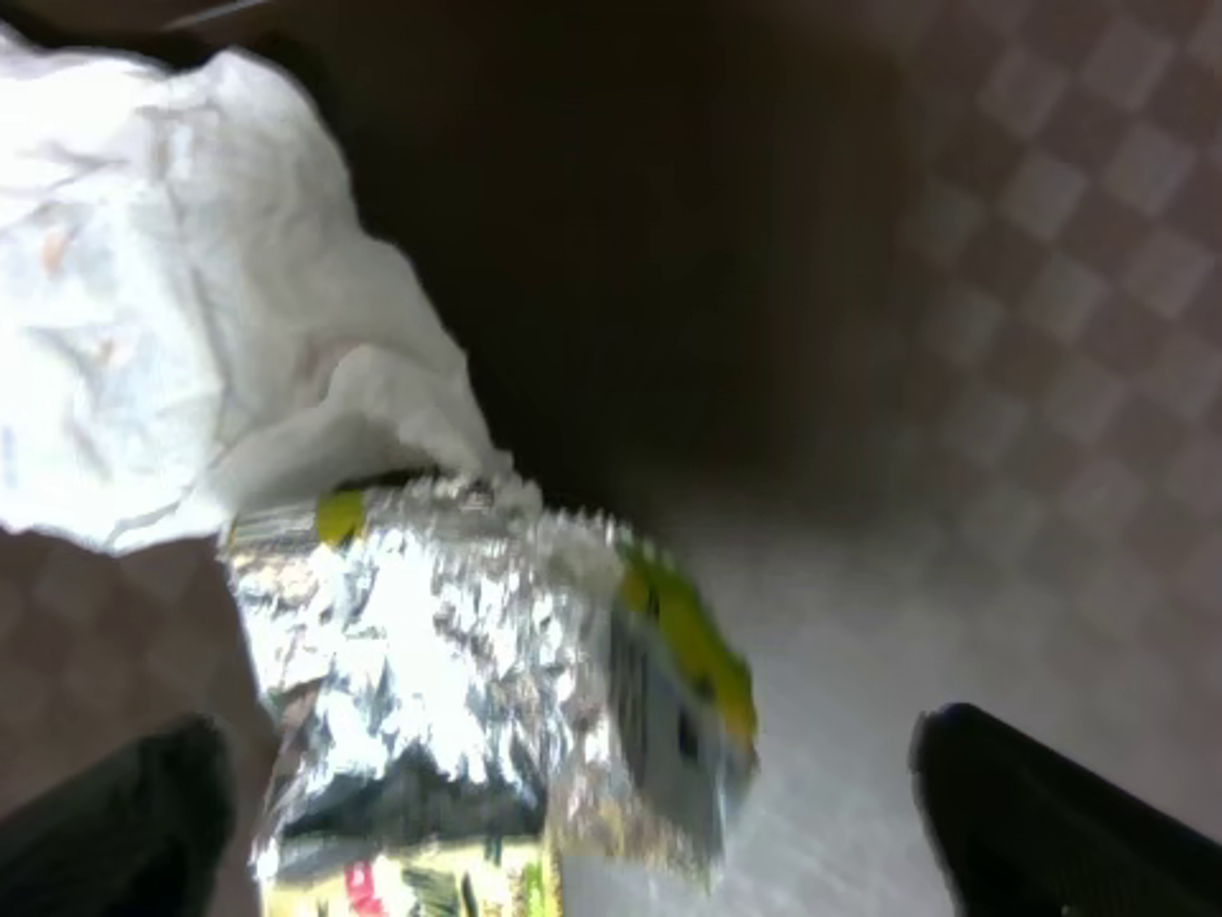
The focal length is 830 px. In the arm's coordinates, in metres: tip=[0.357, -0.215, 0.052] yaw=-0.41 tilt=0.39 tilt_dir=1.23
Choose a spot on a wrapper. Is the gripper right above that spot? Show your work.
Wrapper: at (502, 678)
Where the gripper would land: (561, 752)
Offset right in the picture ≈ -0.007 m
Offset up in the picture ≈ 0.009 m
Picture right, in the arm's axes = (cos(yaw), sin(yaw)) = (cos(-0.41), sin(-0.41)) = (0.917, -0.399)
Picture up, in the arm's axes = (-sin(yaw), cos(yaw)) = (0.399, 0.917)
Move = offset right × picture right + offset up × picture up = -0.007 × (0.917, -0.399) + 0.009 × (0.399, 0.917) = (-0.003, 0.011) m
New position = tip + move = (0.357, -0.215) + (-0.003, 0.011) = (0.354, -0.204) m
Length of the move = √((-0.003)² + 0.011²) = 0.011 m
Lined up (within 0.02 m)? 0.011 < 0.02, so yes
